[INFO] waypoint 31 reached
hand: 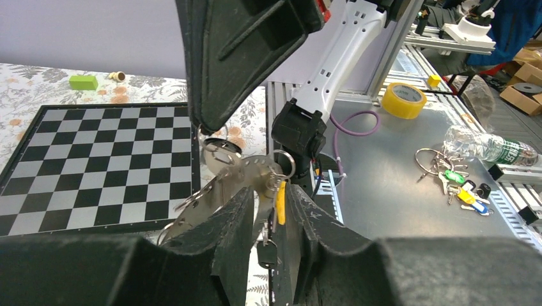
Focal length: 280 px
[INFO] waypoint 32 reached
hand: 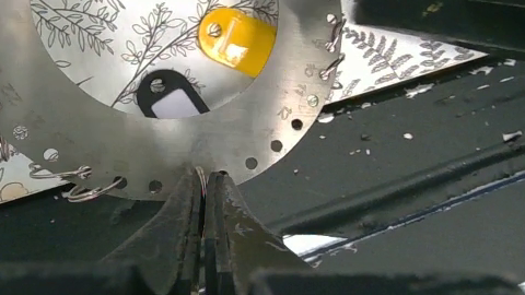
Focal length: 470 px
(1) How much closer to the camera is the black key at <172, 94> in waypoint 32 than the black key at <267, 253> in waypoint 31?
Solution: 24.0 cm
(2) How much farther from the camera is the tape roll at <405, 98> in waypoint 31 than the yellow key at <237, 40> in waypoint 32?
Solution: 53.9 cm
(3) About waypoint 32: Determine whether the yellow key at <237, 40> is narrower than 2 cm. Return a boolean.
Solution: false
